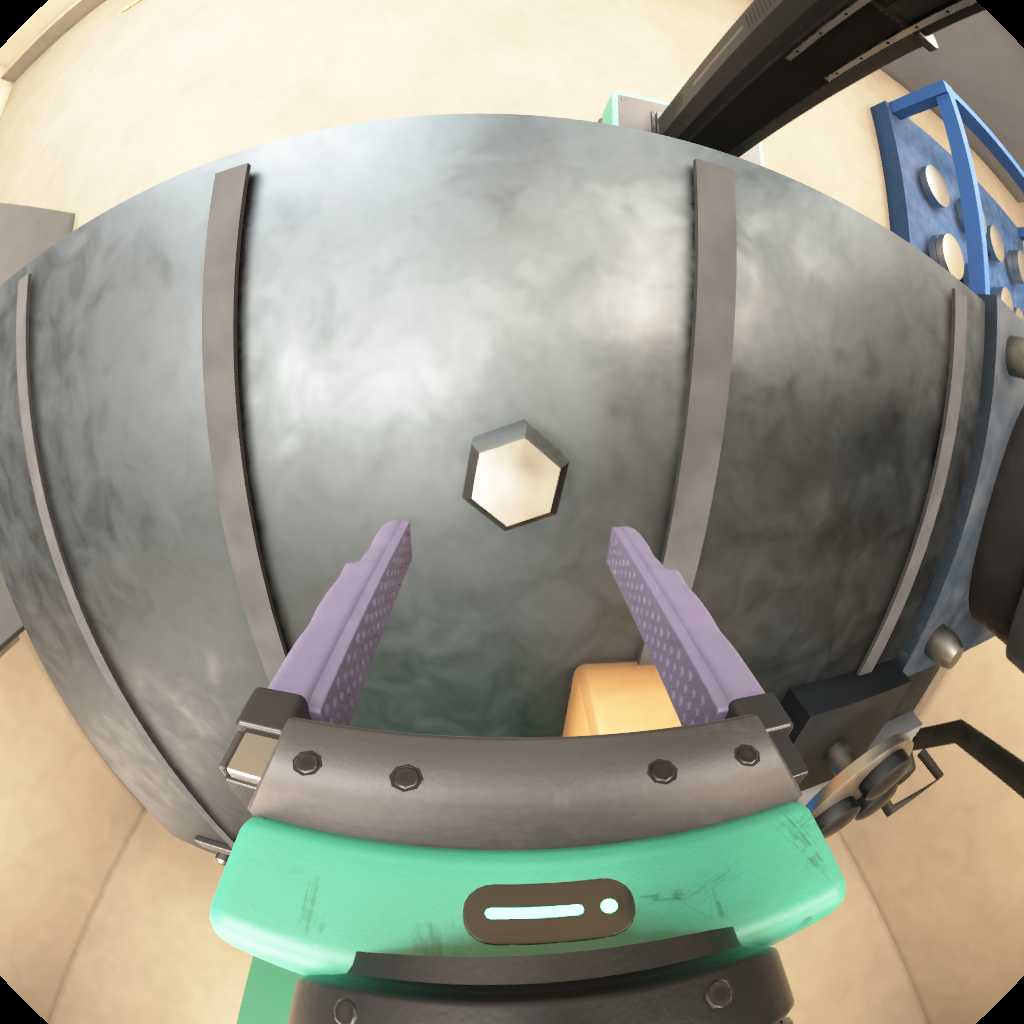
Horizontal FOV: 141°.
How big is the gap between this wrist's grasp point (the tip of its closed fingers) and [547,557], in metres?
0.14

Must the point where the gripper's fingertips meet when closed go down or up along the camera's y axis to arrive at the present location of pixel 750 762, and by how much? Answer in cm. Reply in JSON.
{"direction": "down", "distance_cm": 2.6}

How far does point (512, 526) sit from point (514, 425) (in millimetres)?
63

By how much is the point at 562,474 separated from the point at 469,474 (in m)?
0.06

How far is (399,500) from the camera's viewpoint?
0.920 feet

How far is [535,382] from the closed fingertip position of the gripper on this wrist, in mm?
130

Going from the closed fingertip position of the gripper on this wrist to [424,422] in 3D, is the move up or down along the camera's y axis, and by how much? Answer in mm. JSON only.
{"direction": "up", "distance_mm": 71}

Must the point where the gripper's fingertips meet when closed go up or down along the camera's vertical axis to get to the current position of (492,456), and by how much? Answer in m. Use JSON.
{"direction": "up", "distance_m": 0.045}

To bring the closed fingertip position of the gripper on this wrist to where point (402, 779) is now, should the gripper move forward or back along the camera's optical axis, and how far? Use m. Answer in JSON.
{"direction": "back", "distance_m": 0.120}

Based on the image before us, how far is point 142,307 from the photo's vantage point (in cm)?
21.4

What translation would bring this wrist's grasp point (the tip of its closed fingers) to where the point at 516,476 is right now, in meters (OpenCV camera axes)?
(0.003, -0.033, 0.078)

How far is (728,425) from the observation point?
0.876 ft

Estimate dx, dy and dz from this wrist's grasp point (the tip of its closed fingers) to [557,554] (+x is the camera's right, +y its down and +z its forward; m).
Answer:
(0.033, 0.018, 0.131)

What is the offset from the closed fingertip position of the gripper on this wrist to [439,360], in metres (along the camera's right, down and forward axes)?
(-0.045, -0.108, 0.080)

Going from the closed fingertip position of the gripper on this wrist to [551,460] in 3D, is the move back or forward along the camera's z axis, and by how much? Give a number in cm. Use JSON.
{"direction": "forward", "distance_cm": 7.5}

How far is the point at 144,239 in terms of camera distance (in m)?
0.19

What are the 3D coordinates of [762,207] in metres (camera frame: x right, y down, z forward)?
(0.183, -0.222, 0.207)

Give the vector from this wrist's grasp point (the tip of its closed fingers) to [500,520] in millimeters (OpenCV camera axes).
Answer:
(-7, -7, 88)

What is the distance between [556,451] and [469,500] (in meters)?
0.06

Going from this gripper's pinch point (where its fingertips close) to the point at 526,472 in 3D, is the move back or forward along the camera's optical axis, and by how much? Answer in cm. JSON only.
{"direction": "forward", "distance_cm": 7.7}
